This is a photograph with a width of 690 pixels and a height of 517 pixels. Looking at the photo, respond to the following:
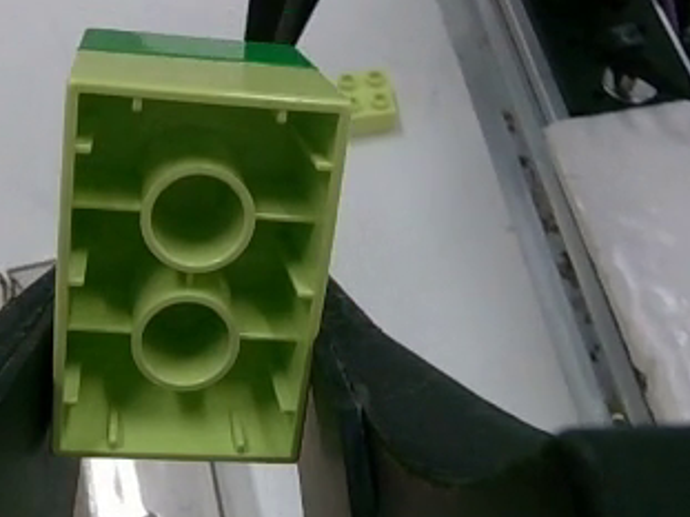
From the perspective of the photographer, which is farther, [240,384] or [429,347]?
[429,347]

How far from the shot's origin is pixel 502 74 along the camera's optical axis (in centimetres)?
52.5

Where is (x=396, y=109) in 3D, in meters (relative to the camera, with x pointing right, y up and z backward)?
(0.028, 0.086, -0.503)

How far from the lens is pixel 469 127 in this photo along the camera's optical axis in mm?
508

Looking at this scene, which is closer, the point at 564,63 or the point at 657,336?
the point at 657,336

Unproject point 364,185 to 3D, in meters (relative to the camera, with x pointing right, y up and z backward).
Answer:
(0.010, 0.041, -0.490)

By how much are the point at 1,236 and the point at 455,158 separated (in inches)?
10.25

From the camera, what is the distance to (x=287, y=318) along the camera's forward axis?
110 mm

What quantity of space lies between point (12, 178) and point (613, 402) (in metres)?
0.343

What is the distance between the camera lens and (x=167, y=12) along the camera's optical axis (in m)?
0.542

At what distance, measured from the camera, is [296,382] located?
0.110 meters

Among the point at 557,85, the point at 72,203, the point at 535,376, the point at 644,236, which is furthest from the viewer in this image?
the point at 557,85

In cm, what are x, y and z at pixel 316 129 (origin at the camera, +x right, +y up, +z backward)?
(-0.4, 1.5, -10.3)

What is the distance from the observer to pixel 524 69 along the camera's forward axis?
0.525 metres

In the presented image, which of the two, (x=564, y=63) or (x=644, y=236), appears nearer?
(x=644, y=236)

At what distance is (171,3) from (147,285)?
47.9 cm

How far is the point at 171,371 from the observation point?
0.107 metres

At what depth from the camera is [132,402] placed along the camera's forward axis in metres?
0.110

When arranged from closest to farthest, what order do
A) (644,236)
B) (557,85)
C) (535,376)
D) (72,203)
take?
1. (72,203)
2. (535,376)
3. (644,236)
4. (557,85)

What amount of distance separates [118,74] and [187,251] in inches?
0.88

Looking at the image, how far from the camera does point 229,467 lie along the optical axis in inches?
16.56

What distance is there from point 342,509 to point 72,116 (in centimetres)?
5.0

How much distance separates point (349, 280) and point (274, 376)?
350 millimetres
